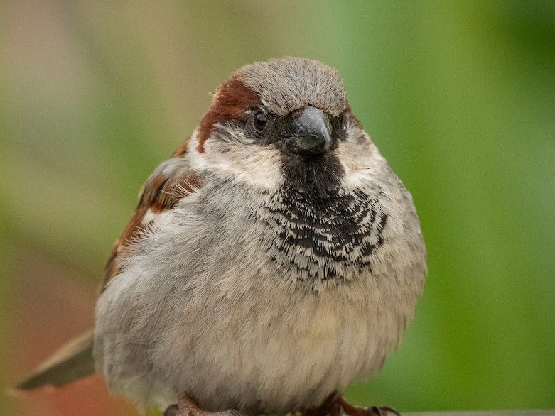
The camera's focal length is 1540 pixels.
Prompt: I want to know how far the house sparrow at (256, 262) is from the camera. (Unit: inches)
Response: It's 13.8 in away.

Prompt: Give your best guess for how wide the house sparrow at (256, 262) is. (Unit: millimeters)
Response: That'd be about 70 mm.

